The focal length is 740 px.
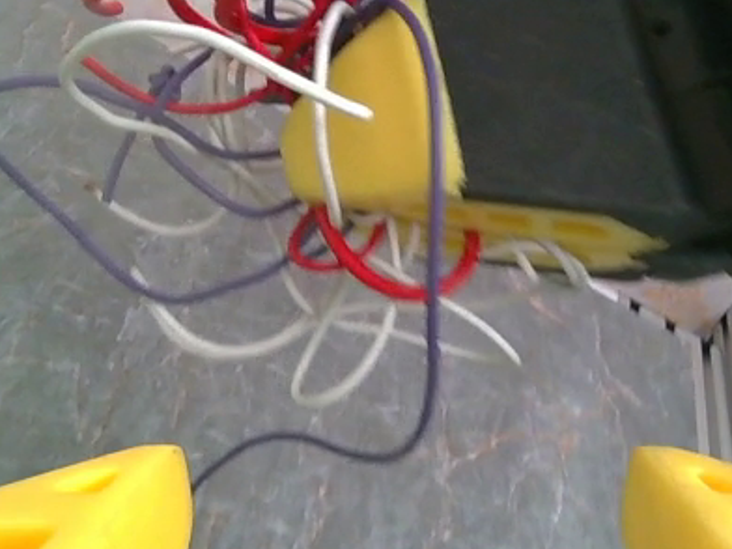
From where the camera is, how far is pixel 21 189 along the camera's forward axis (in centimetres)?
35.9

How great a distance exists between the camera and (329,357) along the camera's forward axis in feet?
1.171

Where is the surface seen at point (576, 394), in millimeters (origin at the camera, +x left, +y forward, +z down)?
(-116, 407, 66)

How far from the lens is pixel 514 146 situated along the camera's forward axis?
0.110 meters

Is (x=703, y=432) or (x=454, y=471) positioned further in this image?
(x=703, y=432)

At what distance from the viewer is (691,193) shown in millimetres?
106

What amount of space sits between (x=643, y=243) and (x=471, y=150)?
3.3cm

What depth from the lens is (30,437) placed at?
0.885ft

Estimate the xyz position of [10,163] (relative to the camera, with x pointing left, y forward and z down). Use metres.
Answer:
(0.178, 0.370, -0.056)

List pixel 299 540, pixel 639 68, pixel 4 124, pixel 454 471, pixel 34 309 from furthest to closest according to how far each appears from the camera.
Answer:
pixel 4 124 → pixel 454 471 → pixel 34 309 → pixel 299 540 → pixel 639 68

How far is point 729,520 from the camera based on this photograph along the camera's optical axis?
0.072m

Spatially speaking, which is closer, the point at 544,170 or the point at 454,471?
the point at 544,170

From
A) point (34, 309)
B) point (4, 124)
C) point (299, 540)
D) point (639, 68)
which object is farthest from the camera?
point (4, 124)

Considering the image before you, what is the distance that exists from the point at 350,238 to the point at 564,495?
25.0cm

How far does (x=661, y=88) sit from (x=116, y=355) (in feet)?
0.839

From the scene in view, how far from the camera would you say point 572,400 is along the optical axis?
15.85 inches

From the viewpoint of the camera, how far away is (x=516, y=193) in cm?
10.9

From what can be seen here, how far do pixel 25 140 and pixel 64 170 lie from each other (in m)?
0.029

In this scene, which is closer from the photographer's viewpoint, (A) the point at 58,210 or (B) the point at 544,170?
(B) the point at 544,170

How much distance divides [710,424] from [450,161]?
1.352 feet

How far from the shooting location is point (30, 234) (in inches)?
13.40

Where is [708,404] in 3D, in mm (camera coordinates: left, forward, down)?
(-222, 475, 84)

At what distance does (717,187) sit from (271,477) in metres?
0.227
